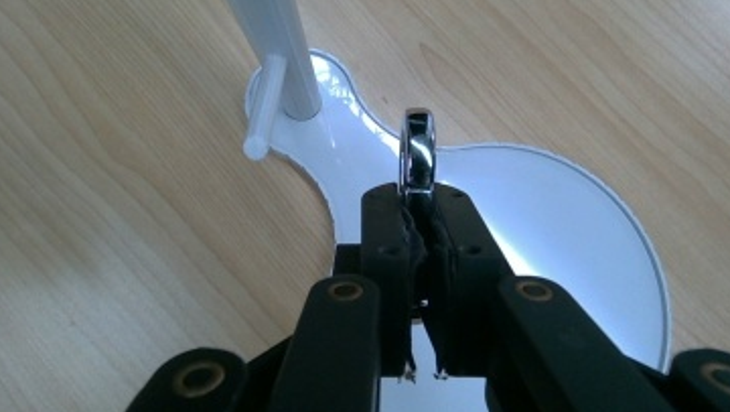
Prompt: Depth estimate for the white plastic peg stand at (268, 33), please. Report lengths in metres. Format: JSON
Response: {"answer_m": 0.139}

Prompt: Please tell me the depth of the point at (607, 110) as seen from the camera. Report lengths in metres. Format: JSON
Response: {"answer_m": 0.237}

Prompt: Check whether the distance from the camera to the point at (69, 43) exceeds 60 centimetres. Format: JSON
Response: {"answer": false}

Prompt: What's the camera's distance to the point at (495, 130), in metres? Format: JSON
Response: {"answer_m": 0.237}

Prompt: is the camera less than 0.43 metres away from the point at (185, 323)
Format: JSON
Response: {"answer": true}

